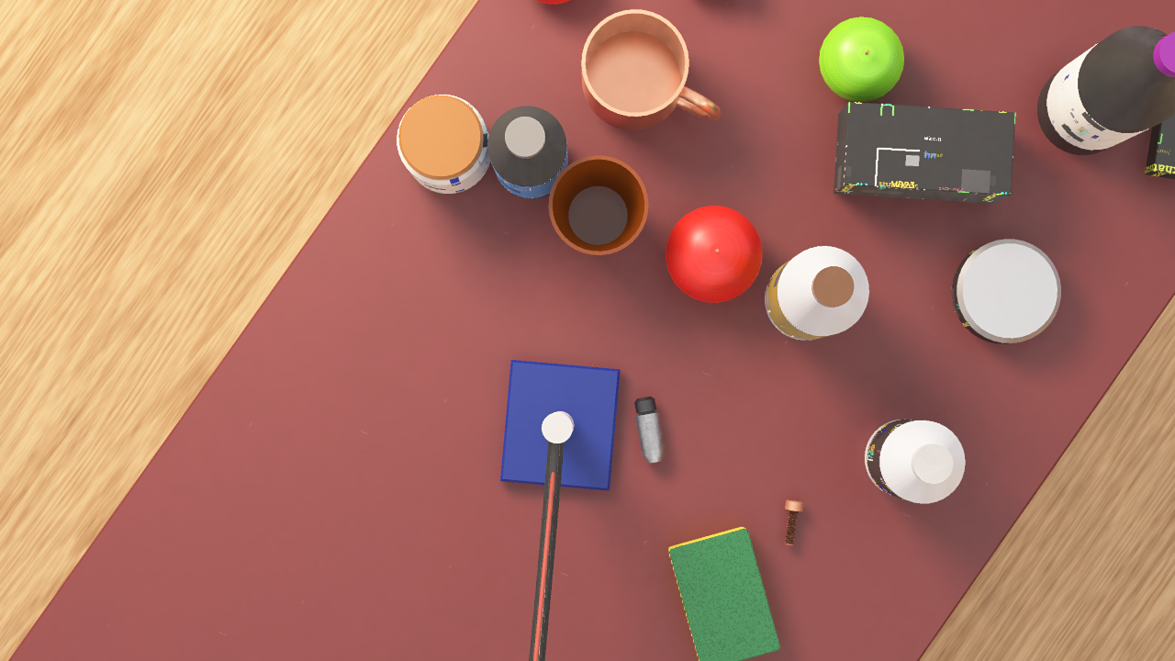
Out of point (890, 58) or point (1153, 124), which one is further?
point (890, 58)

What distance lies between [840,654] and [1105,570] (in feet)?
2.36

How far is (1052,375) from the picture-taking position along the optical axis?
1.80 meters

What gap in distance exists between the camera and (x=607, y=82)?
180.4 cm

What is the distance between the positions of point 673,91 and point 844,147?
15.5 centimetres

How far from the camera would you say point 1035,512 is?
241.5cm

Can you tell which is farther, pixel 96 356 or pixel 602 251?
pixel 96 356

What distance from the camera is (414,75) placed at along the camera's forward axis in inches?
95.70

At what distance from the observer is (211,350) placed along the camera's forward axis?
2.42 metres

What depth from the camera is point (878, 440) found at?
1741mm

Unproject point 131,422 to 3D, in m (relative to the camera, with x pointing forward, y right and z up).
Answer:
(2.419, -0.507, -0.103)

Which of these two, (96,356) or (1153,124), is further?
(96,356)

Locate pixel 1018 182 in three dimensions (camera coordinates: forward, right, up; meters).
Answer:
(1.805, 0.357, 0.123)

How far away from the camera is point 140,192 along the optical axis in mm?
2427

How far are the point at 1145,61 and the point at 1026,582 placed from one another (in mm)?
991

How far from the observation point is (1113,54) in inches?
62.89

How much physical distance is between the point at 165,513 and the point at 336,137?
734 mm
